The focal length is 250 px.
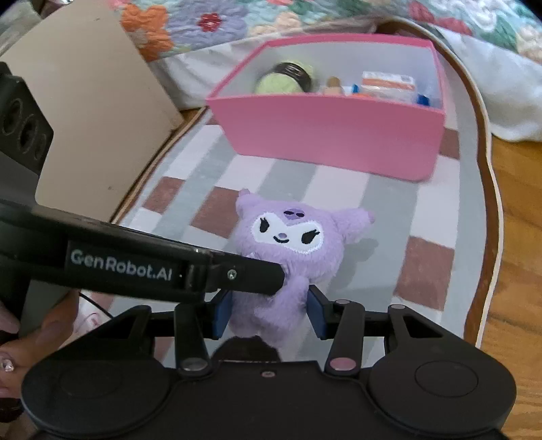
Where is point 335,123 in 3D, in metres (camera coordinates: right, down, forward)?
(0.070, -0.116, 0.238)

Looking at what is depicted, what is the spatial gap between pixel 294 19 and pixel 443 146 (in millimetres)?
337

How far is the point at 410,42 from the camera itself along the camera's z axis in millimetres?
241

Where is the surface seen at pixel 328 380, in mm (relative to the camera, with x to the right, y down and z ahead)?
(15, 35, 53)

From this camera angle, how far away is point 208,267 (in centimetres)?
9.0

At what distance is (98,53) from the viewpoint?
27.4 centimetres

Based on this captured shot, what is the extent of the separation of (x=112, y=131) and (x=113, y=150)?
0.120 ft

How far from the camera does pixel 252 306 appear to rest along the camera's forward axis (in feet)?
0.430

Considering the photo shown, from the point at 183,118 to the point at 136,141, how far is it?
14.0 centimetres

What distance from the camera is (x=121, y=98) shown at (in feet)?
1.161

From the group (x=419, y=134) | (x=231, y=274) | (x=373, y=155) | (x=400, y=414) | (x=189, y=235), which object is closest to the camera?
(x=400, y=414)

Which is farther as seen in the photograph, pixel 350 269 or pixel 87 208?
pixel 87 208

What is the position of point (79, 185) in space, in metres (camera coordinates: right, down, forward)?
(-0.331, -0.088, 0.352)

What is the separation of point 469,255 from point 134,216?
0.473 meters

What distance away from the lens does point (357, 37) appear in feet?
0.911

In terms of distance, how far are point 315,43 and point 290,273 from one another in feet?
1.260

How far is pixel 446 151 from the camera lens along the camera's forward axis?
26.3 centimetres

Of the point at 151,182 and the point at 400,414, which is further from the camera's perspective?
the point at 151,182

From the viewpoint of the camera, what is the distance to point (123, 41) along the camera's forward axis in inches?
11.89

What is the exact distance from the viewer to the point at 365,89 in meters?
0.295

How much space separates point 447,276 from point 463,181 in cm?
12.9

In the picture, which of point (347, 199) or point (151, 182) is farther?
point (151, 182)

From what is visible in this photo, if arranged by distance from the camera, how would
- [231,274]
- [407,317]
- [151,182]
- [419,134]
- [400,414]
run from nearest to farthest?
[400,414] < [407,317] < [231,274] < [419,134] < [151,182]
